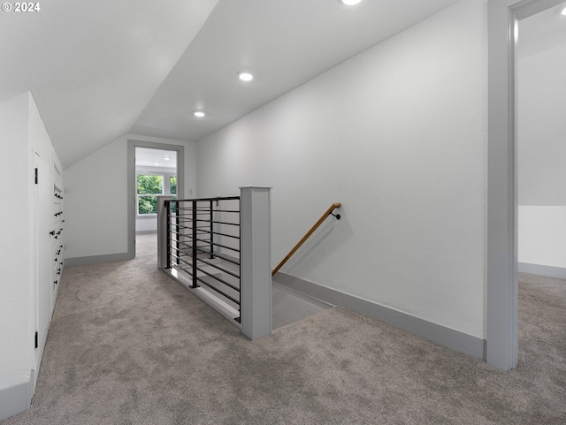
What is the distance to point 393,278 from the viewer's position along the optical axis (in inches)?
84.4

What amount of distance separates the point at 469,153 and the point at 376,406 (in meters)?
1.56

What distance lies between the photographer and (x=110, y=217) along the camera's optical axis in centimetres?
457

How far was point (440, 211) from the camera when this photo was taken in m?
1.86

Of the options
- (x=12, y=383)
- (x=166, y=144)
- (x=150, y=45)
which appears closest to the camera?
(x=12, y=383)

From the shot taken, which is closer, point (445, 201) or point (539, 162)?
point (445, 201)

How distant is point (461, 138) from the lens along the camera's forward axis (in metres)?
1.75

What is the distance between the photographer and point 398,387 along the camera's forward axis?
1.40 metres

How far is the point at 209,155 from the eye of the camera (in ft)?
16.5

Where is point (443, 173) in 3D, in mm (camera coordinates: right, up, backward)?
(1104, 268, -1850)

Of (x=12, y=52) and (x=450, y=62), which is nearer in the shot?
(x=12, y=52)

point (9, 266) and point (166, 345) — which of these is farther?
point (166, 345)

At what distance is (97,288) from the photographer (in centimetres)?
304

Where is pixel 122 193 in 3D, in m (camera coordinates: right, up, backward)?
(-2.79, 0.34, -4.66)

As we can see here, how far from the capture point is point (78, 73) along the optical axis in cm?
142

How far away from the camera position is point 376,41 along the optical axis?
7.18ft

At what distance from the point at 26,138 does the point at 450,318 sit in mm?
2627

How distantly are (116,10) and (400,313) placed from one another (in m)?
2.47

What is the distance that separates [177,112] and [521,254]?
500 cm

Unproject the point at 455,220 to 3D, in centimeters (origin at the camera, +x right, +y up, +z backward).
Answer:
(115, -5, -179)

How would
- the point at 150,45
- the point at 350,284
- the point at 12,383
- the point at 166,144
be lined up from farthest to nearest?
the point at 166,144 → the point at 350,284 → the point at 150,45 → the point at 12,383

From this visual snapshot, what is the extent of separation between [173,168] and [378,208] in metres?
9.32

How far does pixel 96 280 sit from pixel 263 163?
8.47ft
